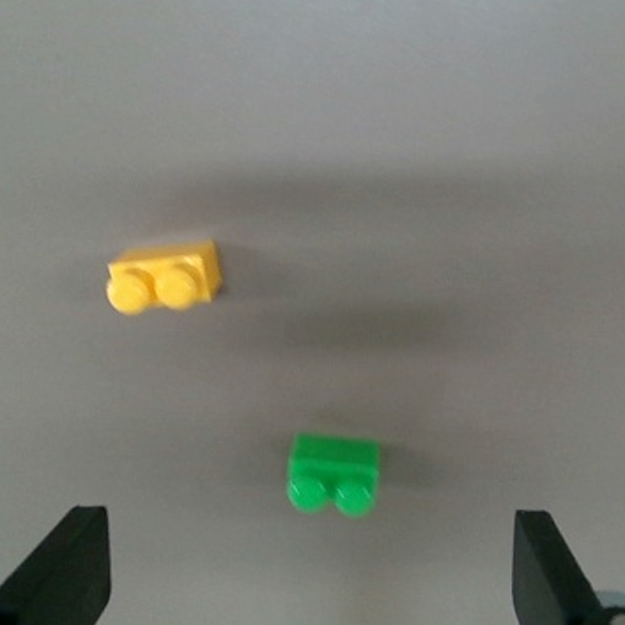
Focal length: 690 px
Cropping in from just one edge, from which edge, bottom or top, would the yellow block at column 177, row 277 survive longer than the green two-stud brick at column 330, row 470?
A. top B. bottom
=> B. bottom
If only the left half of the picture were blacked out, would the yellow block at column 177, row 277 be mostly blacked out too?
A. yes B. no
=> A. yes
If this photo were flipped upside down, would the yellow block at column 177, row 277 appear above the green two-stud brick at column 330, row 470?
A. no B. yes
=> A. no
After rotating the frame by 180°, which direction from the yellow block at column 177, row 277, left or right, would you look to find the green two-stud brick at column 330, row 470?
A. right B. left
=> B. left
